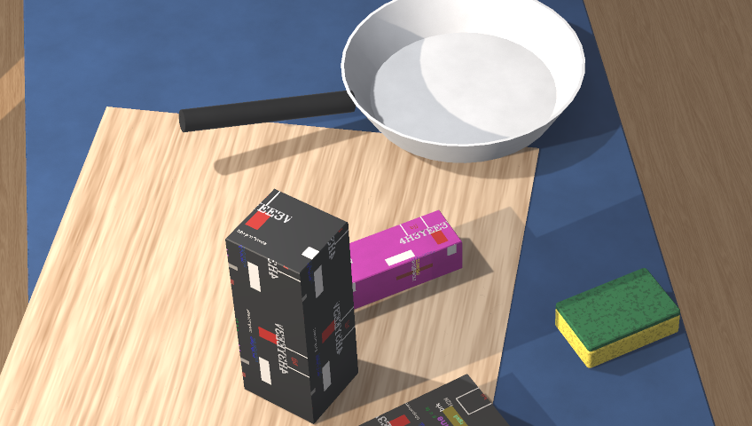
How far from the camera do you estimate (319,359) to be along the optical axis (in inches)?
70.07

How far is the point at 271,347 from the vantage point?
5.841 ft

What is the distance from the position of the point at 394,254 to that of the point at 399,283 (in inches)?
1.10

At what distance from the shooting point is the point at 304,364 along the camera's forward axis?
69.56 inches

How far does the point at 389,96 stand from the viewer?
2.107m

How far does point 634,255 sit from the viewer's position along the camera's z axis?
6.392 ft

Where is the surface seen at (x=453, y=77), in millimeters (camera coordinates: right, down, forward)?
(78, -136, 2122)

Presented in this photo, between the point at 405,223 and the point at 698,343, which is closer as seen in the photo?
the point at 405,223

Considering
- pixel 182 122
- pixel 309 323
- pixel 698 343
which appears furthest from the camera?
pixel 698 343

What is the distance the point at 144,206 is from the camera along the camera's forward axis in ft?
6.615

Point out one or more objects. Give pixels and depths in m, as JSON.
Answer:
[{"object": "pan", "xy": [441, 79], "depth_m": 2.121}]

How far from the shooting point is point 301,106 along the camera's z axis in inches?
79.98

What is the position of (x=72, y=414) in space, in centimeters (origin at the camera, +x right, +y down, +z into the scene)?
(-26.4, 17.5, 183.9)

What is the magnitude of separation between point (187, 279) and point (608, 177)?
41.4 centimetres

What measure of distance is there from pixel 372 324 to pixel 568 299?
0.178 metres

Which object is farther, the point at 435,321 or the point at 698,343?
the point at 698,343

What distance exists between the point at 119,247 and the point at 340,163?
23.1 cm

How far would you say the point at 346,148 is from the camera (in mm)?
2062
